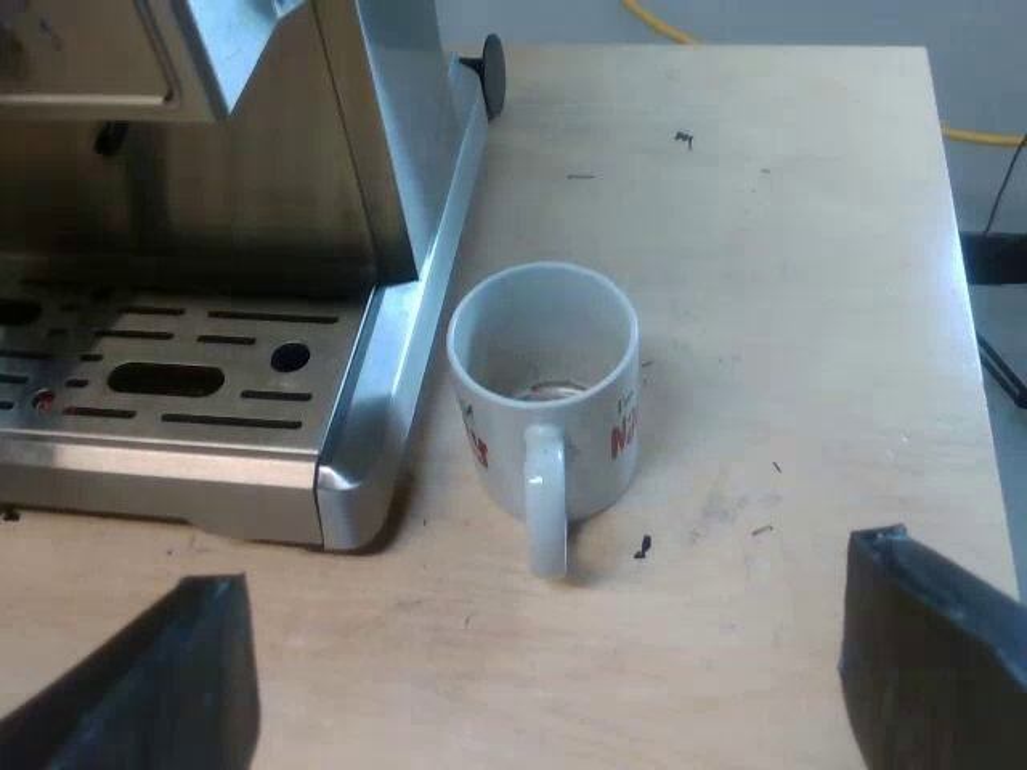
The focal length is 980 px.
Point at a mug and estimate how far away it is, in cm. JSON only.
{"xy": [543, 336], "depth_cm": 46.3}
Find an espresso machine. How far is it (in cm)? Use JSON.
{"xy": [236, 177], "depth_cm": 45.5}
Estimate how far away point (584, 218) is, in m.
0.591
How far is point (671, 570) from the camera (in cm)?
44.6
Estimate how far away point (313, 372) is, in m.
0.457
